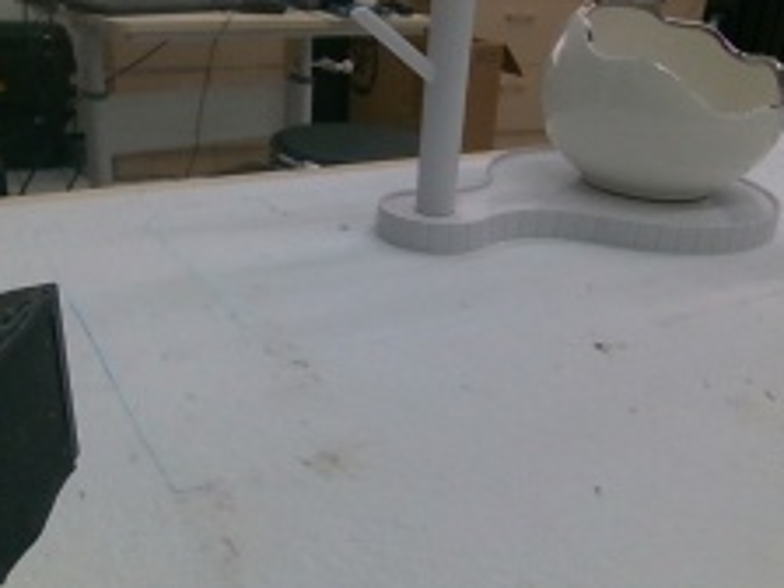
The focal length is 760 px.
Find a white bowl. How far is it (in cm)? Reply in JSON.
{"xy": [663, 106], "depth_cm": 38.5}
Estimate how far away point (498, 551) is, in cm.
18.9
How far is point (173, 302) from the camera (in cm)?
30.8
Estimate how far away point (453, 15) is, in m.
0.34
